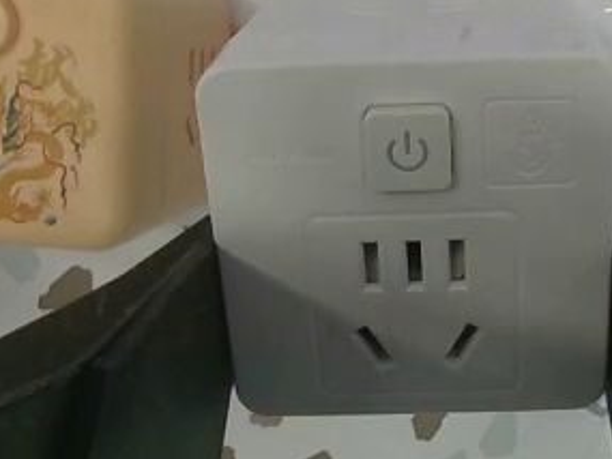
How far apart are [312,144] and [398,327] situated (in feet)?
0.100

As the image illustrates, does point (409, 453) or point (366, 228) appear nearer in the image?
point (366, 228)

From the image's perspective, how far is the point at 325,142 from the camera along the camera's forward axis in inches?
4.65

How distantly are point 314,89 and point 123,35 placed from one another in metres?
0.060

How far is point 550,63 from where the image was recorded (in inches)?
4.30

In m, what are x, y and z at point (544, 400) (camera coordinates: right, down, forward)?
(0.036, 0.026, 0.129)

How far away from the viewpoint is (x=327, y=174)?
0.120 meters

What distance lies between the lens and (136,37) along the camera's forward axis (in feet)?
0.533

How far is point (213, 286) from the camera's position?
0.423 ft

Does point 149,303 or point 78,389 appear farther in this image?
point 149,303

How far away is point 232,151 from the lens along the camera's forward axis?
12.1 cm

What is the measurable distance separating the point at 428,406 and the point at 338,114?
0.047 metres

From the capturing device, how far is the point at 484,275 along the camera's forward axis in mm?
123

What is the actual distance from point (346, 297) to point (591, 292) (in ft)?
0.118

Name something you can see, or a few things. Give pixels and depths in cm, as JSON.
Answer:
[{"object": "white cube plug", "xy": [415, 228], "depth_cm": 12.2}]

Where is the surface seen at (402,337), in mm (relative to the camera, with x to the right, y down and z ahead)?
(15, 16, 128)

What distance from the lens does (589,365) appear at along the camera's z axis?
4.96 inches
